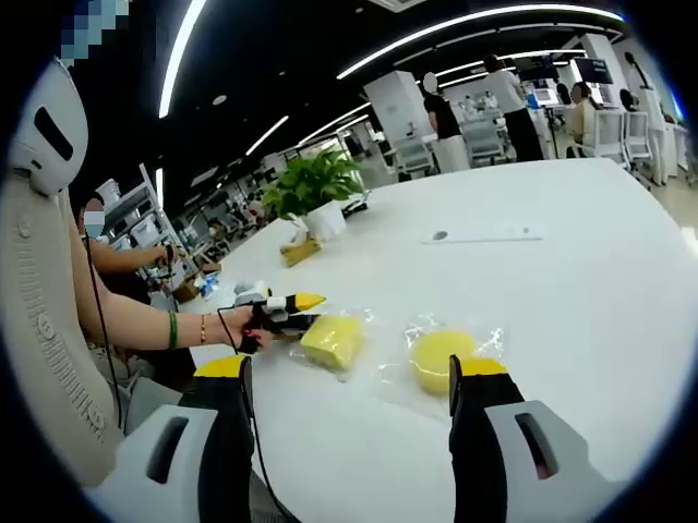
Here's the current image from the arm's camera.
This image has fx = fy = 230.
From the look of it, the spot at pixel [406, 347] is 1.0 ft from the camera.
From the look of it, the spot at pixel [381, 170] is 15.6 ft from the camera.
From the look of it, the spot at pixel [231, 243] is 16.4 ft from the camera.
From the look of it, the spot at pixel [207, 399] is 0.2 ft from the camera.
From the look of it, the spot at pixel [371, 183] is 15.9 ft from the camera.
